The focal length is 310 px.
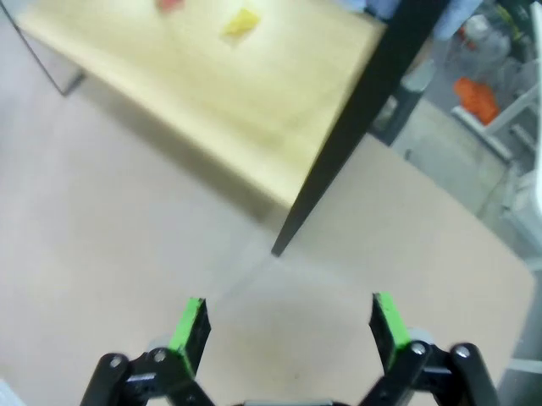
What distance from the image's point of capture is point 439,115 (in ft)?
4.44

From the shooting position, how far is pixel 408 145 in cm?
131.8

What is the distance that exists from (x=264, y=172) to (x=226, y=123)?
0.04 meters

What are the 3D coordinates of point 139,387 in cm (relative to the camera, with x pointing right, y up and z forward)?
(-4.2, -6.0, 8.8)

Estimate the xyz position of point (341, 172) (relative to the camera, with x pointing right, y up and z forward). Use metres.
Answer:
(0.094, 0.047, 0.360)

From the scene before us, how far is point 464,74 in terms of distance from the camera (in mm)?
1322

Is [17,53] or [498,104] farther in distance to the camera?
[498,104]

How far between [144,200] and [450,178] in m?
1.37

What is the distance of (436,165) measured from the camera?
128.5cm

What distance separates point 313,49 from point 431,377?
0.22 m

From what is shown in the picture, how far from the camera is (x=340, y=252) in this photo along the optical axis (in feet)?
1.10

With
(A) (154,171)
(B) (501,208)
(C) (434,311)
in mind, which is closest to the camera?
(C) (434,311)

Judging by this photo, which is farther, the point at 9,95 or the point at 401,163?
the point at 9,95

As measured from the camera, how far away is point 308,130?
0.20 m

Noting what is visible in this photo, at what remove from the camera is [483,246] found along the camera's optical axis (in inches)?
12.59

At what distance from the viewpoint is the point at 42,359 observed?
1.053ft

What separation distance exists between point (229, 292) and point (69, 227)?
24.0 cm
